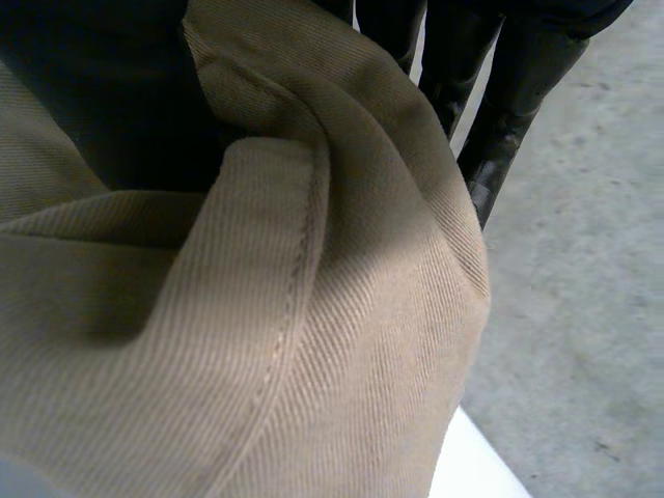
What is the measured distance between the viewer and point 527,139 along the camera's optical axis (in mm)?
569

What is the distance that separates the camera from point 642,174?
51.5cm

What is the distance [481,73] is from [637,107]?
0.20m

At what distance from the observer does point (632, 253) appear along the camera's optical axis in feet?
1.67

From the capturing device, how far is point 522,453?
20.73 inches

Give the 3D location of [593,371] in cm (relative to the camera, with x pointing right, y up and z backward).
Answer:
(33.4, -15.9, -50.9)

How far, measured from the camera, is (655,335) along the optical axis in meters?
0.49

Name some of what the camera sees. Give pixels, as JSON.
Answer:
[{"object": "cloth", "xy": [260, 343]}]

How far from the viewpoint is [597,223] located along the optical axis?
52.7 cm

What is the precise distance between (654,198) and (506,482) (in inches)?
15.43

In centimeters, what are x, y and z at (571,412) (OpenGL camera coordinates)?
(30.8, -21.1, -51.3)

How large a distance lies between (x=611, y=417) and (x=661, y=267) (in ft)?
0.64

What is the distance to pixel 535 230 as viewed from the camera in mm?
552

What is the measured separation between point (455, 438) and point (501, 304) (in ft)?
0.68

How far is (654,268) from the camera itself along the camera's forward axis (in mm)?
500
